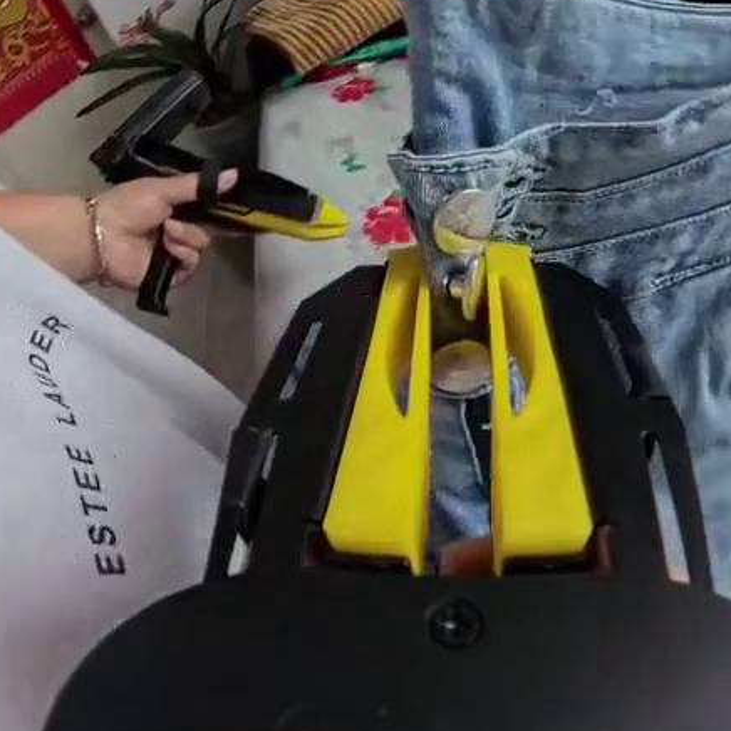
| the spot at pixel (557, 483) z distance from camera | 7 centimeters. |
| depth to the spot at pixel (391, 41) | 66 centimeters. |
| viewer distance to the spot at pixel (527, 487) | 7 centimeters. |
| the spot at pixel (242, 134) depth (from camera) | 139 centimeters. |
| camera-to-spot at pixel (532, 465) distance | 7 centimeters. |
| depth at the spot at pixel (94, 15) | 116 centimeters. |
| sensor-to-spot at pixel (178, 42) distance | 113 centimeters. |
